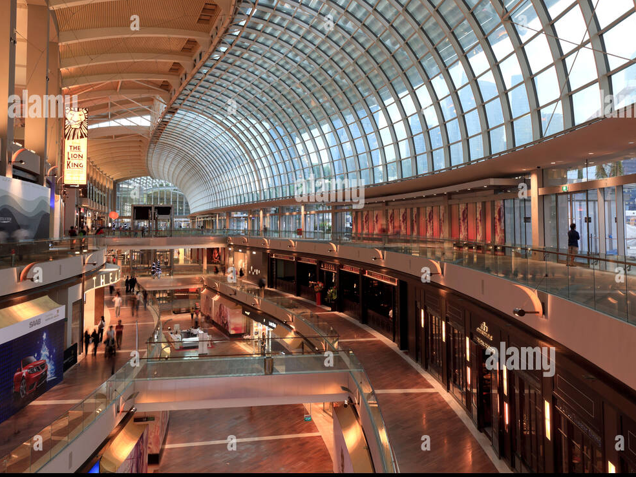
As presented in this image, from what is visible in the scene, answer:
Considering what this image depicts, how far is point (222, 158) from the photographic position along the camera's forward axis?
210ft

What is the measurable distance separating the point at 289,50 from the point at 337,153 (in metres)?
9.81

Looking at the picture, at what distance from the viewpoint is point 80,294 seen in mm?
19436

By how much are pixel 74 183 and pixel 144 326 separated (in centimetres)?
874

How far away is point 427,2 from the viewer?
19830mm

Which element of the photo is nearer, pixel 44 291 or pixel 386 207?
pixel 44 291

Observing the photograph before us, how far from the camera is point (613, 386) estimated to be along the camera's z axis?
7077 mm

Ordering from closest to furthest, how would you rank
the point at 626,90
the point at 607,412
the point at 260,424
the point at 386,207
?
the point at 607,412 < the point at 626,90 < the point at 260,424 < the point at 386,207

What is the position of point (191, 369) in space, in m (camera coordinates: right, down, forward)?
(-4.21, 4.36, 16.06)

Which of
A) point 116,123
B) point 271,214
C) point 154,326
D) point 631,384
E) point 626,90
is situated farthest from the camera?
point 271,214

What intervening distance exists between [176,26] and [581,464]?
27.2 metres

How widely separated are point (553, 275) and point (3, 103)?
17681 mm

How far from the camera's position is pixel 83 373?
18.0m

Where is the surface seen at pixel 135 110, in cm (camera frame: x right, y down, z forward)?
(-1718, -1206, 4451)

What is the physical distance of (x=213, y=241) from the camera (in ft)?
160

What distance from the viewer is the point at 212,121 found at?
52405mm

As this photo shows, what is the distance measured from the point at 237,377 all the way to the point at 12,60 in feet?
44.3

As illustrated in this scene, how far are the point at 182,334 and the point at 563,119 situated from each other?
2373cm

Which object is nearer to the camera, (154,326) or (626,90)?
(626,90)

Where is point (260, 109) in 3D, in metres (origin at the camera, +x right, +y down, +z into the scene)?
(-5.43, -12.18, 44.24)

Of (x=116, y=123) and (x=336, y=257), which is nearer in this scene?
(x=336, y=257)

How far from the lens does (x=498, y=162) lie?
18.4 metres

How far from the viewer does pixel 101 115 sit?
4298 cm
